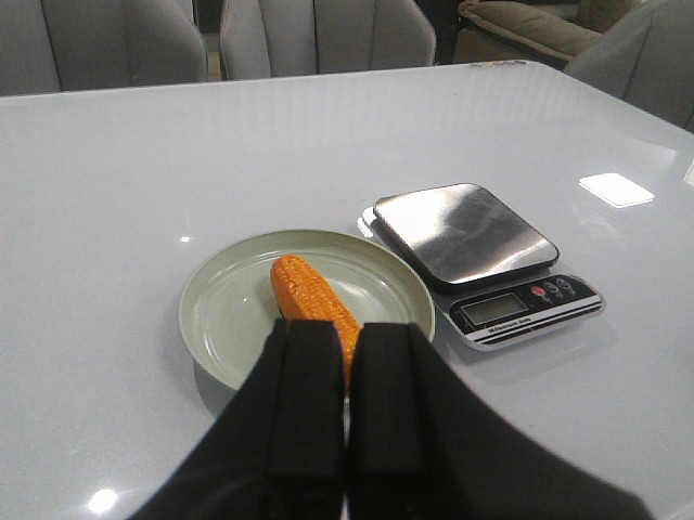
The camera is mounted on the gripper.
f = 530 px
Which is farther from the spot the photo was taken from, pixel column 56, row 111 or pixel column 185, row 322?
pixel column 56, row 111
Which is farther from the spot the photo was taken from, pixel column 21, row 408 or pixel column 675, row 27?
pixel column 675, row 27
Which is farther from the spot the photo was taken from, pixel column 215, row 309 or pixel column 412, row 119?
pixel column 412, row 119
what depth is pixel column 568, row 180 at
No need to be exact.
27 in
